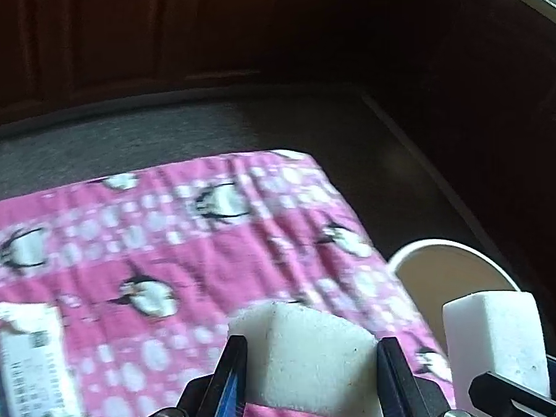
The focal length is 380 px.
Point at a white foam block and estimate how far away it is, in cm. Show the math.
Position in the image: (312, 362)
Edges: (299, 410), (320, 311)
Apparent size = sqrt((320 - 299)**2 + (410 - 311)**2) = 101 px
Real size ~ 3.2 cm
Distance from the camera = focal length * real size / apparent size = 380 * 3.2 / 101 = 12.0 cm
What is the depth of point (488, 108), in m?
1.06
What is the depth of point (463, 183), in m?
1.25
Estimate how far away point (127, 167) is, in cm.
102.3
